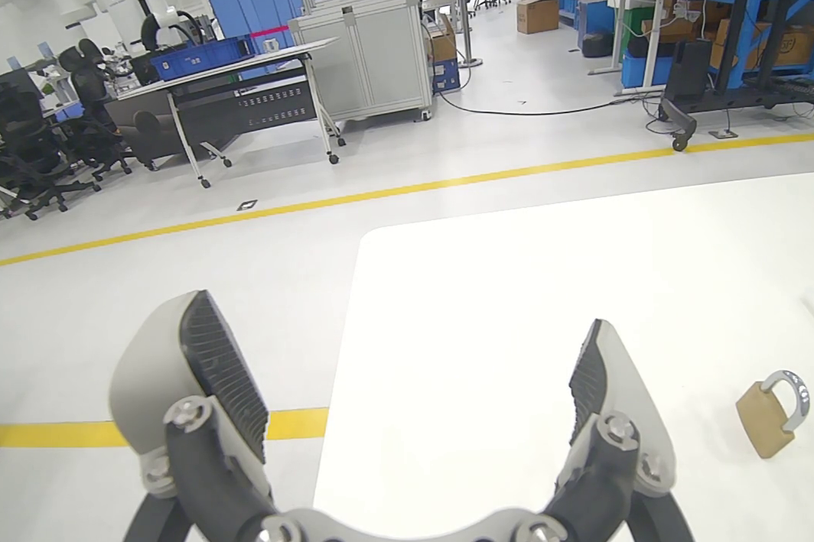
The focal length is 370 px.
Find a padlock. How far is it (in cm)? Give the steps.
Pixel: (770, 430)
Edges: (762, 381), (791, 439)
Apparent span = √((791 - 762)² + (439 - 381)²) = 65 px
Real span ≈ 4.1 cm
Distance = focal length × real span / apparent span = 370 × 4.1 / 65 = 23.3 cm
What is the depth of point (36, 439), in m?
1.222
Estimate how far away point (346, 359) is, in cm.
37.2
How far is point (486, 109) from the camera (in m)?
2.901
